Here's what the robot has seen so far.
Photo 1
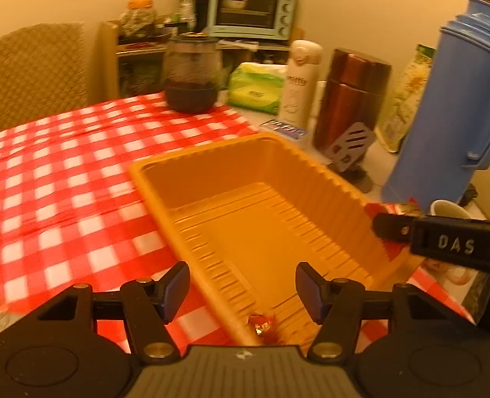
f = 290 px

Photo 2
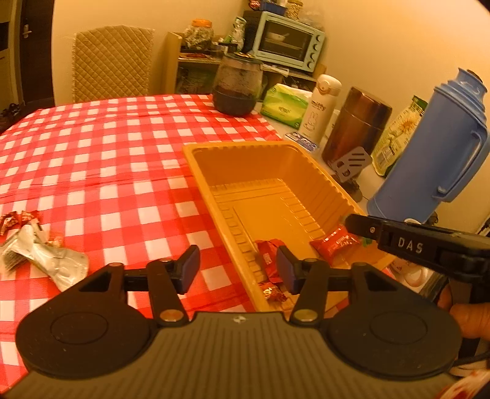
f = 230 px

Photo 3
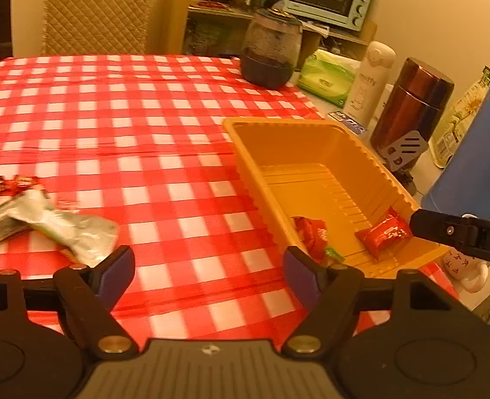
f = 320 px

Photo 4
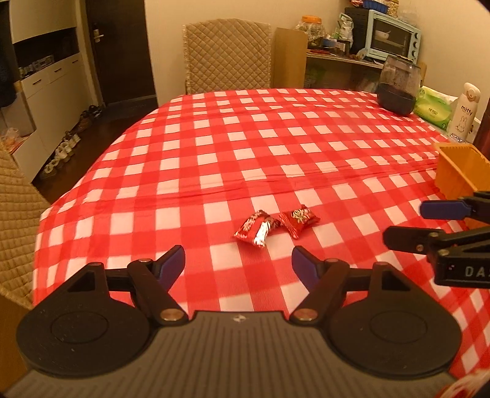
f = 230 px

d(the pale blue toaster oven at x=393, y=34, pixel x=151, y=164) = 1.475 metres.
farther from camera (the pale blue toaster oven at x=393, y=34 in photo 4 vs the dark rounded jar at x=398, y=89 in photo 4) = The pale blue toaster oven.
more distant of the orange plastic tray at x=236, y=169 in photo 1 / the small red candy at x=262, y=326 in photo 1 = The orange plastic tray.
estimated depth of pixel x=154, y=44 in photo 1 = 0.992 metres.
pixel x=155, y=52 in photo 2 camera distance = 1.104 metres.
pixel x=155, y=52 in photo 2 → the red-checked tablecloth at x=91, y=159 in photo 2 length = 1.101 metres.
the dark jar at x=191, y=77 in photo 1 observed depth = 0.536 metres.
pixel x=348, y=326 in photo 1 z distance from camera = 0.070 metres.
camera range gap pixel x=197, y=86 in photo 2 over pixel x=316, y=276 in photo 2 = 1.258 metres.
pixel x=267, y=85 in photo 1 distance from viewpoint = 0.624 metres.
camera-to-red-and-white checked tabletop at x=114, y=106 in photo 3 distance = 0.490 metres.
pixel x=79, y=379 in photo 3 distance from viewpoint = 0.047 metres.
